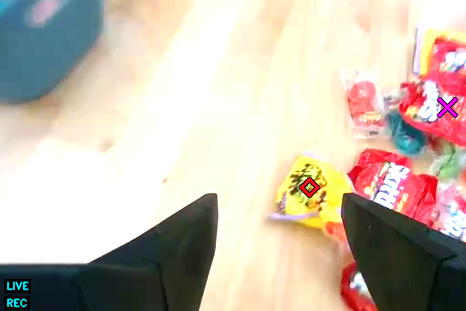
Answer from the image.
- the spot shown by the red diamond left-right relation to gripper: right
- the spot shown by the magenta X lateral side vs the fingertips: right
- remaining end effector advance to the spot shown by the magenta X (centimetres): 15
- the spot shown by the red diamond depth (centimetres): 20
